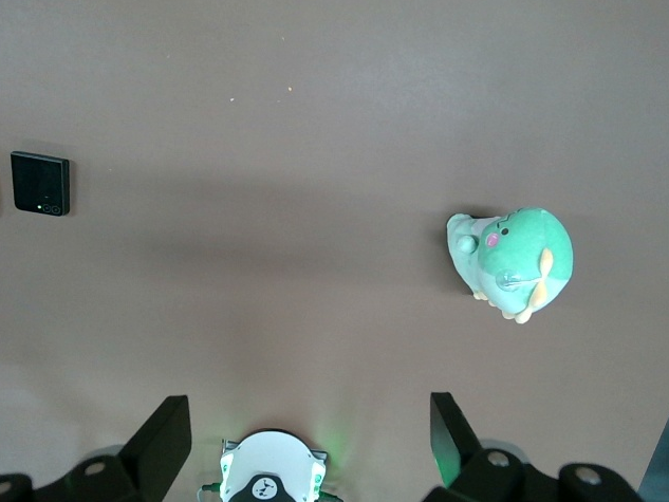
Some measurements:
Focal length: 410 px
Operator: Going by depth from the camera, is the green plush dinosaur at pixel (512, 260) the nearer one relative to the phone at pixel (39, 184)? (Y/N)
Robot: Y.
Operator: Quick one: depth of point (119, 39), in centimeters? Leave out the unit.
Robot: 54.1
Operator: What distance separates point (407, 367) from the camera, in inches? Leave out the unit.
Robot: 26.7
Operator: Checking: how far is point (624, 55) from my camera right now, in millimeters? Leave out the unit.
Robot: 528
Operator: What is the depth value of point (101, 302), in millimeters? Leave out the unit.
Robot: 659
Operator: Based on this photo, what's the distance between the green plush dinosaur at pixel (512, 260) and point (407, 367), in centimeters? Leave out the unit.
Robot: 30.7
